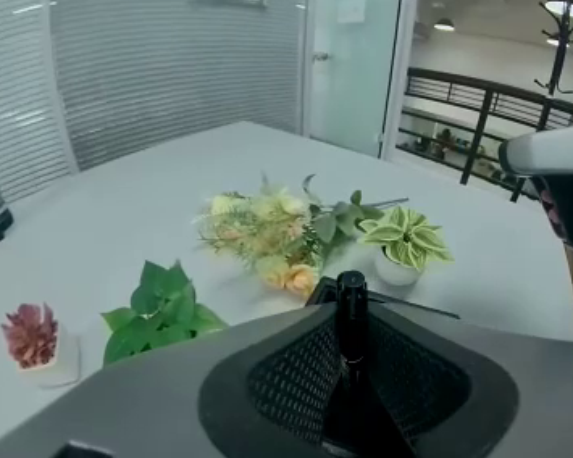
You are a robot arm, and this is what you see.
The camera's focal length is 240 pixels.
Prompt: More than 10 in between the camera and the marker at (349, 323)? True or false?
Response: False.

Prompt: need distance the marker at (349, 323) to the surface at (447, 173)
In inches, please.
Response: It's about 89.4 in.

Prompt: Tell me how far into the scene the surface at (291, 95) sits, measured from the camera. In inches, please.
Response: Looks like 46.6 in.

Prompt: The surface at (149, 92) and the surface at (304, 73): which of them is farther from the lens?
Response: I'd go with the surface at (304, 73).

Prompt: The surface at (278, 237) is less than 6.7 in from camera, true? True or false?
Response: False.

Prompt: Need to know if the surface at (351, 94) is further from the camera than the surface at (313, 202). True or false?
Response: True.

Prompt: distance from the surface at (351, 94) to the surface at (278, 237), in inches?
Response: 79.5 in or so.

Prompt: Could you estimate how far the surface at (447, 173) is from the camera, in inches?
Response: Around 71.4 in.

